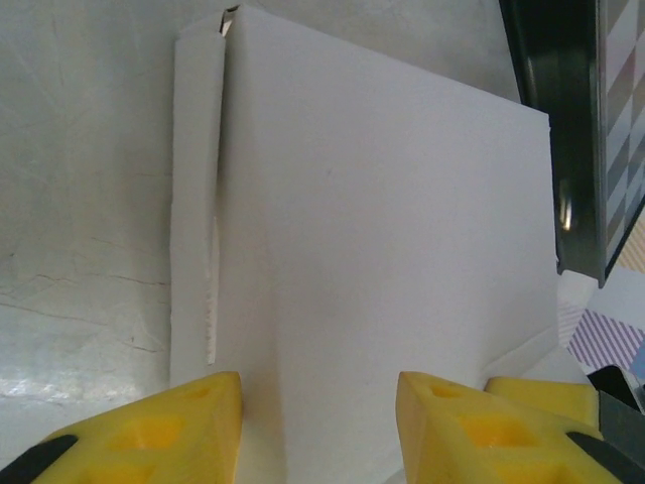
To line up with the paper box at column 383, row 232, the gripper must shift right.
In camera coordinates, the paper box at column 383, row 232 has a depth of 4.7 inches.
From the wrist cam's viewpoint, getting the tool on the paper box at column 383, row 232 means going up.
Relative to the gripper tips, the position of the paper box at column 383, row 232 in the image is higher.
